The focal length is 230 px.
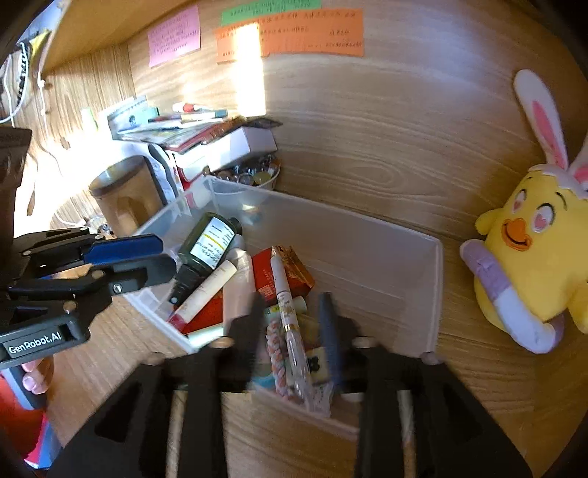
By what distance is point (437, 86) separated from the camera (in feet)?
0.530

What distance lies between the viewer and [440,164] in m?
0.220

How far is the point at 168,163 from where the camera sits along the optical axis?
0.259 metres

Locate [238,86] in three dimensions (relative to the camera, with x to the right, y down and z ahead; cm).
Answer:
(-7.4, -22.9, 26.6)

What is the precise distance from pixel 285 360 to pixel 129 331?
0.180 metres

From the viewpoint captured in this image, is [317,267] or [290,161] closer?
[317,267]

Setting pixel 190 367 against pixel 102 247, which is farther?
pixel 102 247

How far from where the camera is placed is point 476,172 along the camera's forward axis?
198 mm

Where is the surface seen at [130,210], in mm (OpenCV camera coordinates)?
(-179, -38, 208)

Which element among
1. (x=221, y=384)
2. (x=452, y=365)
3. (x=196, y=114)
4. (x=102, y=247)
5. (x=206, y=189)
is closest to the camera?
(x=221, y=384)

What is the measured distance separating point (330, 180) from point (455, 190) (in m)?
0.176

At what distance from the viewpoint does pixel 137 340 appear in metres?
0.185

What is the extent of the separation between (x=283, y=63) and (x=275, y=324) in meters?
0.297

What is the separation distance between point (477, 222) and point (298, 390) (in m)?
0.285

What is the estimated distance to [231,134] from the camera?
248mm

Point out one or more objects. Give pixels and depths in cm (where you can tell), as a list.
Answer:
- braided cord [276, 346]
- red box [268, 276]: 20.5 cm
- white pen [285, 294]: 17.7 cm

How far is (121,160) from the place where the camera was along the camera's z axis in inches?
9.74

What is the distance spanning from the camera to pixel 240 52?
0.739ft
